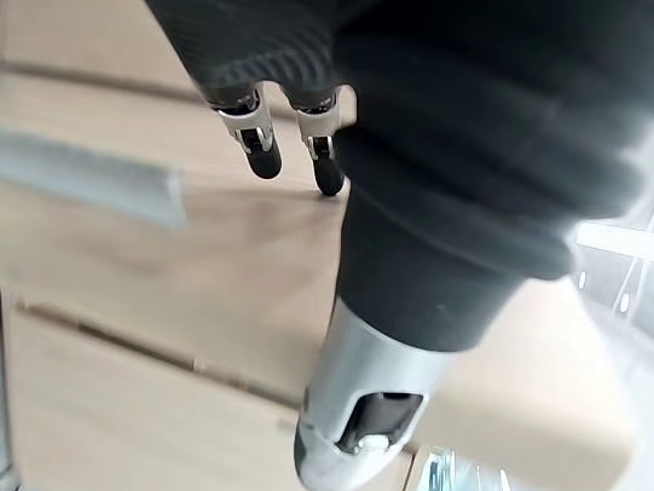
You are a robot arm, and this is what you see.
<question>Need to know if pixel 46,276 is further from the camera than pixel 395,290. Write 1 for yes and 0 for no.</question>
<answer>1</answer>
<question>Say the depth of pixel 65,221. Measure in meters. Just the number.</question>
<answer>0.118</answer>
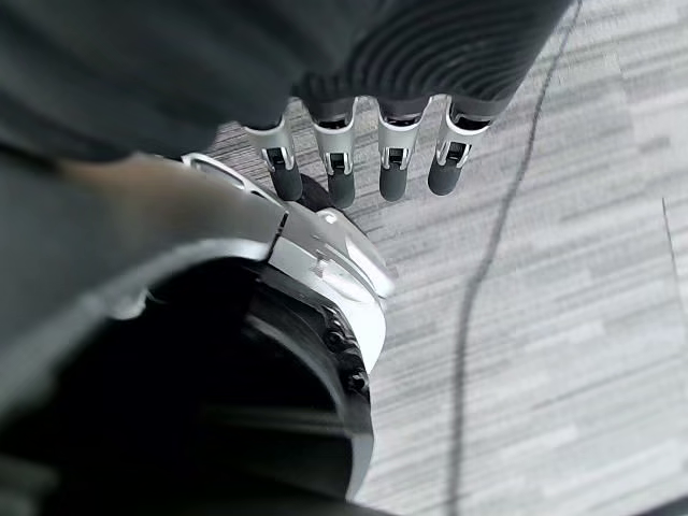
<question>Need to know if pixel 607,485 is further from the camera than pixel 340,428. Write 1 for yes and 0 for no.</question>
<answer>1</answer>
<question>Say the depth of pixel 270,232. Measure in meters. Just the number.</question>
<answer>0.112</answer>
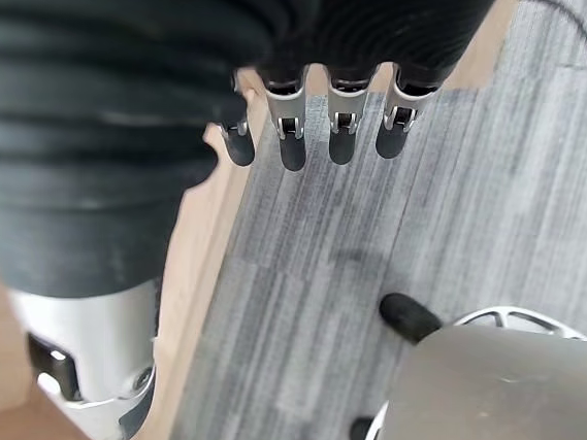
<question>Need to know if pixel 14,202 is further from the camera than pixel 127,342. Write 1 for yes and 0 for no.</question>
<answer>0</answer>
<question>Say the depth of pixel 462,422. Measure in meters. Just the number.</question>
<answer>0.132</answer>
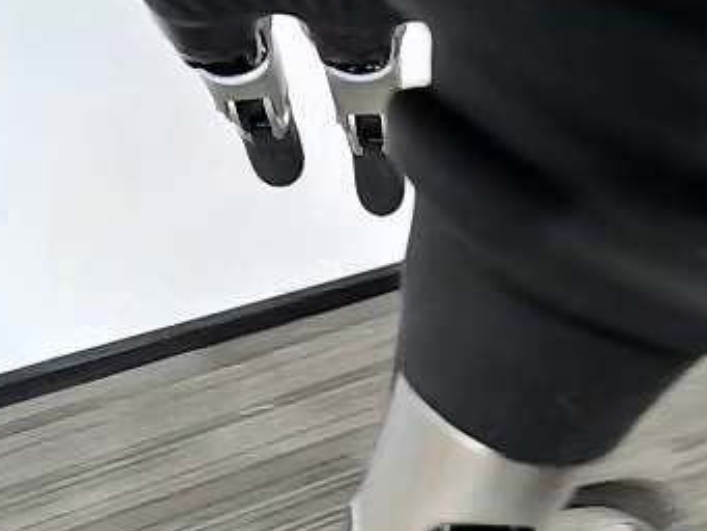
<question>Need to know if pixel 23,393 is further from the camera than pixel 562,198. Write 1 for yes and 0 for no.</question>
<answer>1</answer>
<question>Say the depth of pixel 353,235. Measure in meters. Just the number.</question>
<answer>0.586</answer>
